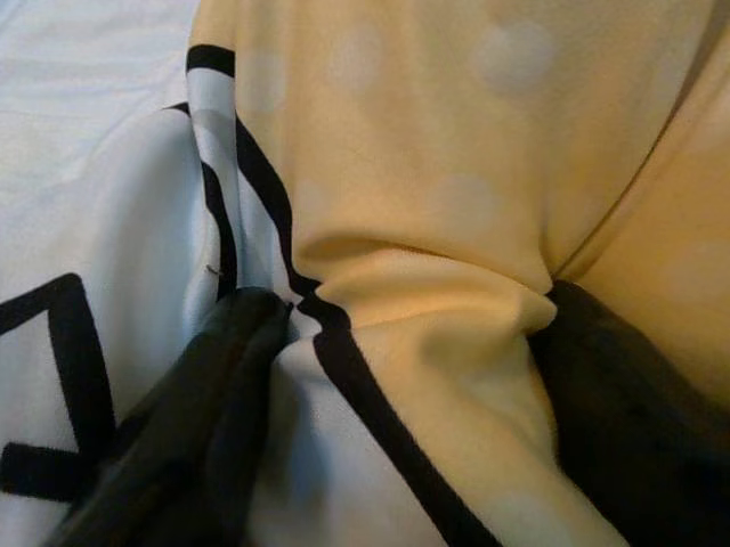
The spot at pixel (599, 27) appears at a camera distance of 68 mm.
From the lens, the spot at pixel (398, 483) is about 62 mm away.
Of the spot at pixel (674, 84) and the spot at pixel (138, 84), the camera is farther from the spot at pixel (138, 84).
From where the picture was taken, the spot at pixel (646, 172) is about 81 mm away.
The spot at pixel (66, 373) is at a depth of 68 mm.
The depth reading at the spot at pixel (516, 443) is 62 mm.
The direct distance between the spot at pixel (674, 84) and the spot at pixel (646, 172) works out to 14 mm.
